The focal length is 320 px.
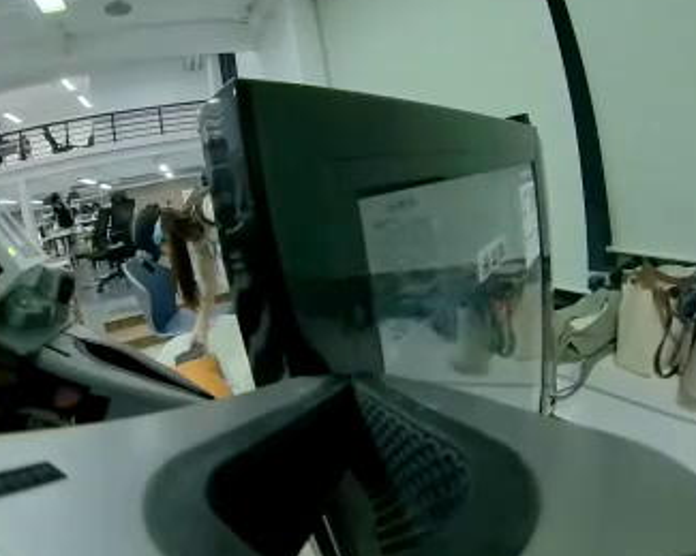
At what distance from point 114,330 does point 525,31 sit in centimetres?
351.5

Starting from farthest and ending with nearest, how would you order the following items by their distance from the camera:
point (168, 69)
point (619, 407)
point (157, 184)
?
1. point (157, 184)
2. point (168, 69)
3. point (619, 407)

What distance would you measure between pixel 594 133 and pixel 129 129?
25.903ft

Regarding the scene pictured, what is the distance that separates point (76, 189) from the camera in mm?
5735

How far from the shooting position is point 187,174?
20.869 feet

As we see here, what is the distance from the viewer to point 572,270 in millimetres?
1042

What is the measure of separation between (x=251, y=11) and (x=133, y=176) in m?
5.182

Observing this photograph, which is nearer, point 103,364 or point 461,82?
point 103,364

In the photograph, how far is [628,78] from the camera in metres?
0.646

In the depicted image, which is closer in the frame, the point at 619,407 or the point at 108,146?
the point at 619,407

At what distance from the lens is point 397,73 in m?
1.486

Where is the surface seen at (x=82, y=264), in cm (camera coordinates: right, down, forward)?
(-366.2, -5.2, 378.7)

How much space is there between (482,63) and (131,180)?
7356 mm

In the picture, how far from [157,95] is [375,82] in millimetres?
6069

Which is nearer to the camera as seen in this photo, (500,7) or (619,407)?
(619,407)

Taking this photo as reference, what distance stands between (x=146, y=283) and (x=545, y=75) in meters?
1.980

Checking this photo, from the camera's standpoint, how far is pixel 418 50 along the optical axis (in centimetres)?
129.8

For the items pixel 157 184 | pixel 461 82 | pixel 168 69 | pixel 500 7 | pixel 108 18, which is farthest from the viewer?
pixel 157 184

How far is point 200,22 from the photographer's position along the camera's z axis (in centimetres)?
243.5

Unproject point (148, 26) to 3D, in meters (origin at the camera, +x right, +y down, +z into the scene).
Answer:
(-1.979, -2.339, 2.243)

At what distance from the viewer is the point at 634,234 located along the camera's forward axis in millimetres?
826

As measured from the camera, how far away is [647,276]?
0.733 metres

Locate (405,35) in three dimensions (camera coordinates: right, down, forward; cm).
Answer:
(29.5, -121.6, 132.9)
